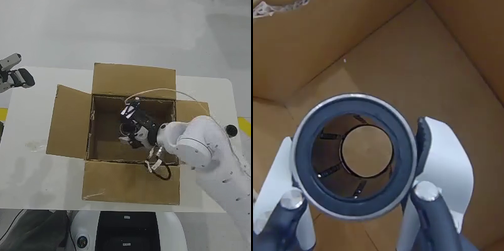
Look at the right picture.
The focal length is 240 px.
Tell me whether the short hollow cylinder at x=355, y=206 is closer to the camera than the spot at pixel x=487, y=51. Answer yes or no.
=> yes
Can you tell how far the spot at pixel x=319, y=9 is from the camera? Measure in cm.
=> 19.6 cm
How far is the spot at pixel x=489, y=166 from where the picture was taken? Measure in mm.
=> 279 mm
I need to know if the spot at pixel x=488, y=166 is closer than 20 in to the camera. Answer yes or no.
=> yes
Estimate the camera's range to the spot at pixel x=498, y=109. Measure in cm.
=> 27.9 cm
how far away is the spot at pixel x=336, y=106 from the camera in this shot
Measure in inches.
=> 4.1 in
